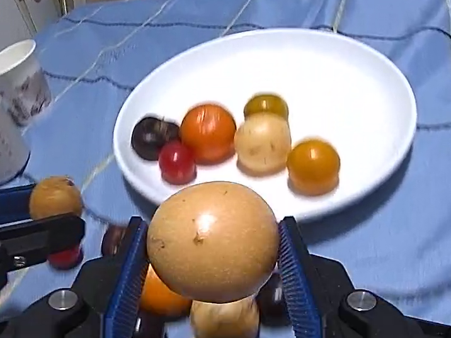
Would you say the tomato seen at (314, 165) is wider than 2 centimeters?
yes
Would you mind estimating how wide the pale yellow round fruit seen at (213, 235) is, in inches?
about 1.5 inches
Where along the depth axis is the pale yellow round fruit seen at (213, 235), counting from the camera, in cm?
about 10.2 centimeters
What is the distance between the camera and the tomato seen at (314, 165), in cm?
about 25.3 centimeters
